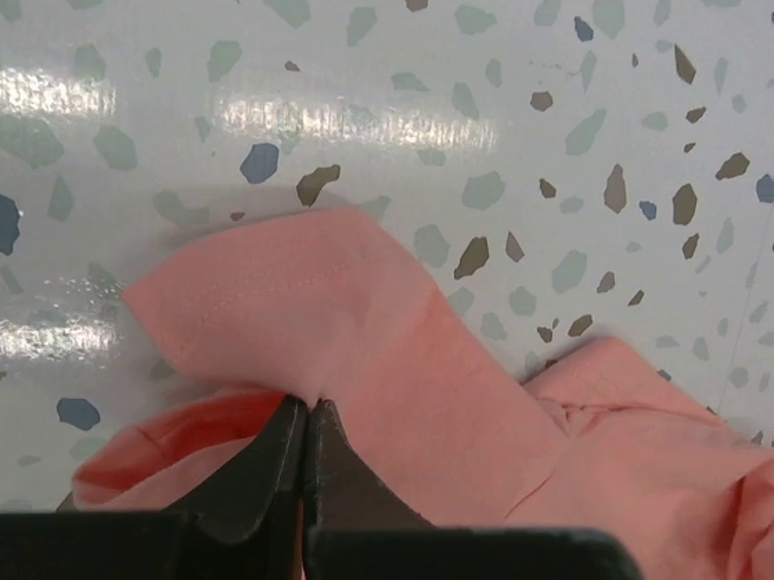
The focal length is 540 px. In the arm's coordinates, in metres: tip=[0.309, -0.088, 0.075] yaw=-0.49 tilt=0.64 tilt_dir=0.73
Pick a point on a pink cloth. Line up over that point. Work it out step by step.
Pink cloth: at (360, 356)
Going straight down, the gripper lands at: (273, 339)
Offset right in the image ≈ 0.026 m
Offset up in the image ≈ 0.000 m
Image right, in the arm's axes = (cos(yaw), sin(yaw)) = (cos(-0.49), sin(-0.49)) = (0.882, -0.471)
Image up, in the arm's axes = (-sin(yaw), cos(yaw)) = (0.471, 0.882)
Move = offset right × image right + offset up × image up = 0.026 × (0.882, -0.471) + 0.000 × (0.471, 0.882) = (0.023, -0.012) m
New position = tip + move = (0.309, -0.088) + (0.023, -0.012) = (0.332, -0.100) m
Length of the move = √(0.023² + (-0.012)²) = 0.026 m
Lined up to begin with (within 0.02 m)? 0.026 ≥ 0.02, so no
